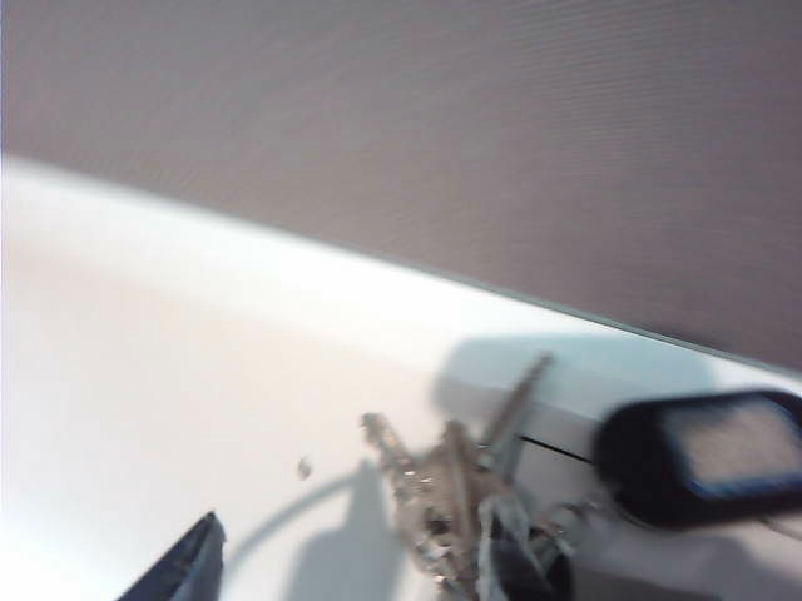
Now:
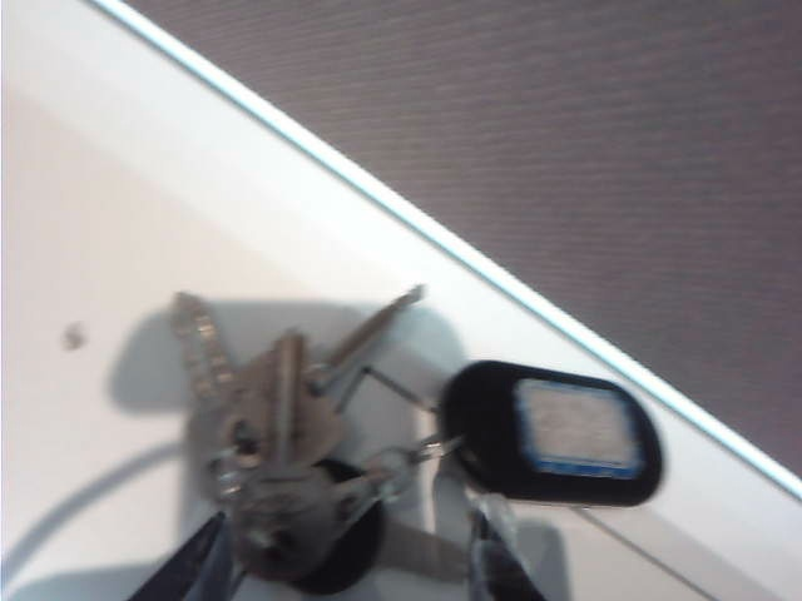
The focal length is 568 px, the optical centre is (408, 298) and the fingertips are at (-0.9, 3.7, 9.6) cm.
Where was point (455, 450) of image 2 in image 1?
[618, 496]
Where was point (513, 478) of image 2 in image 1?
[680, 511]
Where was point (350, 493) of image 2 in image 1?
[536, 549]
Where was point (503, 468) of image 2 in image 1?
[667, 504]
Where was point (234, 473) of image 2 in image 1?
[434, 551]
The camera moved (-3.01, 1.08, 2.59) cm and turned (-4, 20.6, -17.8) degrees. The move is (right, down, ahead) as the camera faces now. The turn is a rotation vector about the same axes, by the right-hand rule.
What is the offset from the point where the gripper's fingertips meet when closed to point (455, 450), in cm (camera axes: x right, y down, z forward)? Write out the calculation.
Match in image 1: (618, 496)
Lens distortion: small
Without the rotation = (618, 496) rotated by (4, -20.6, 17.8) degrees = (347, 465)
Disparity in x = 347 − 455 = -108 px
Pixels from centre = 347 − 408 = -61 px
Depth = (focal length × move right − pixels from centre × move ahead) / disparity = (568 × (-3.01) − (-61) × 2.59) / (-108) = (-1709.68 − (-157.99)) / (-108) = -1551.69 / (-108) = 14.4 cm
Right of the camera = (x − centre x) × depth / focal length = (455 − 408) × 14.4 / 568 = 1.2 cm
Down from the camera = (y − centre y) × depth / focal length = (450 − 298) × 14.4 / 568 = 3.9 cm
From the fingertips = (right, down, depth) − fingertips = (1.2, 3.9, 14.4) − (-0.9, 3.7, 9.6) = (2.1, 0.2, 4.8) cm
Between the fingers? no
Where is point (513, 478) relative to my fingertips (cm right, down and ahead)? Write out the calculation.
Match in image 1: (680, 511)
Lens distortion: small
Without the rotation = (680, 511) rotated by (4, -20.6, 17.8) degrees = (395, 488)
Disparity in x = 395 − 513 = -118 px
Pixels from centre = 395 − 408 = -13 px
Depth = (focal length × move right − pixels from centre × move ahead) / disparity = (568 × (-3.01) − (-13) × 2.59) / (-118) = (-1709.68 − (-33.67)) / (-118) = -1676.01 / (-118) = 14.2 cm
Right of the camera = (x − centre x) × depth / focal length = (513 − 408) × 14.2 / 568 = 2.6 cm
Down from the camera = (y − centre y) × depth / focal length = (478 − 298) × 14.2 / 568 = 4.5 cm
From the fingertips = (right, down, depth) − fingertips = (2.6, 4.5, 14.2) − (-0.9, 3.7, 9.6) = (3.5, 0.8, 4.6) cm
Between the fingers? no
